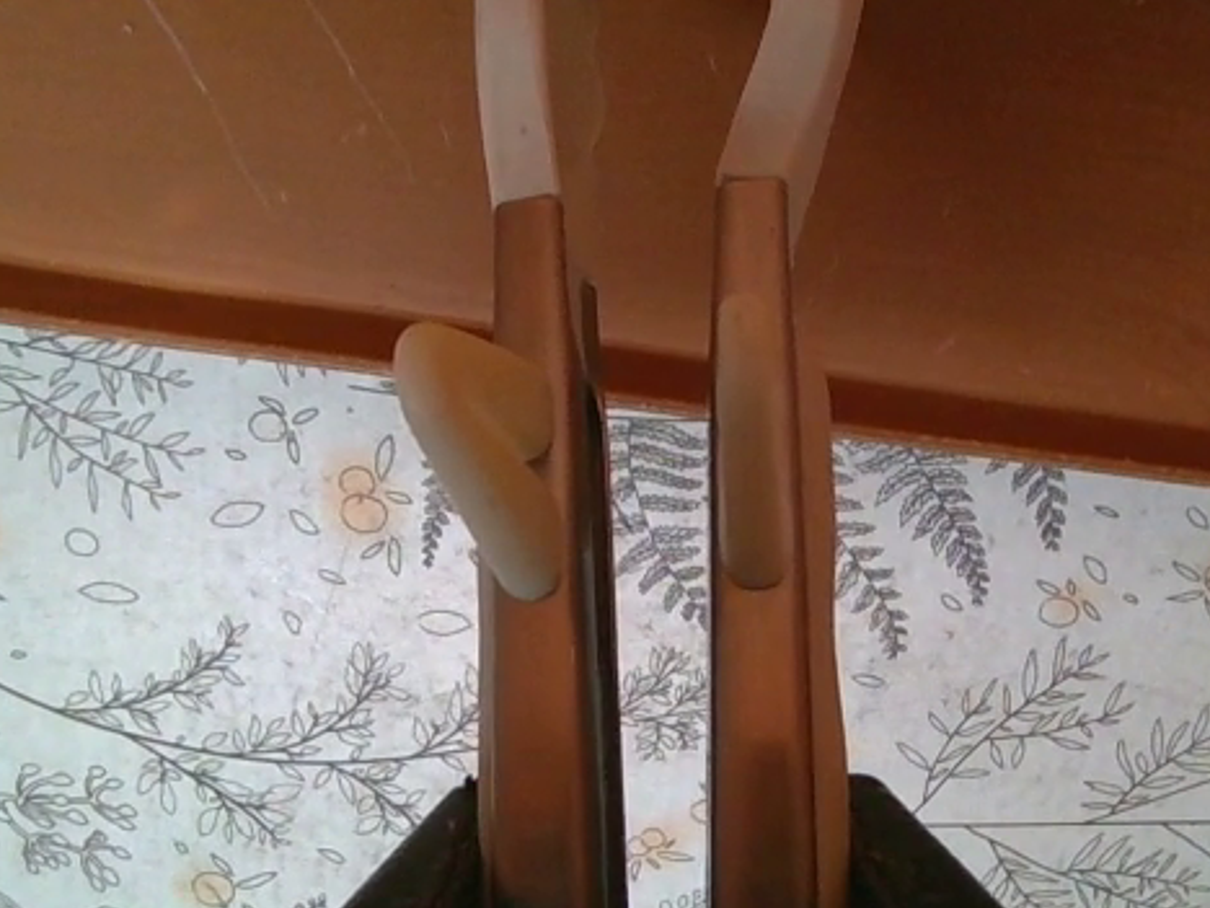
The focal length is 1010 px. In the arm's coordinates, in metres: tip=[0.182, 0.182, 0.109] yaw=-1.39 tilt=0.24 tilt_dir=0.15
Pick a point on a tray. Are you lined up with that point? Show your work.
Tray: at (1136, 226)
Where the gripper would land: (663, 830)
Gap right in the picture ≈ 0.087 m
Gap up in the picture ≈ 0.056 m
Picture right, in the arm's axes = (cos(yaw), sin(yaw)) = (cos(-1.39), sin(-1.39)) = (0.180, -0.984)
Picture up, in the arm's axes = (-sin(yaw), cos(yaw)) = (0.984, 0.180)
Move = gap right · picture right + gap up · picture up = 0.087 · (0.180, -0.984) + 0.056 · (0.984, 0.180) = (0.071, -0.076) m
Target = tip + move = (0.182, 0.182) + (0.071, -0.076) = (0.253, 0.106) m
Length of the move = √(0.071² + (-0.076)²) = 0.104 m
Lined up (within 0.02 m)? 0.104 ≥ 0.02, so no
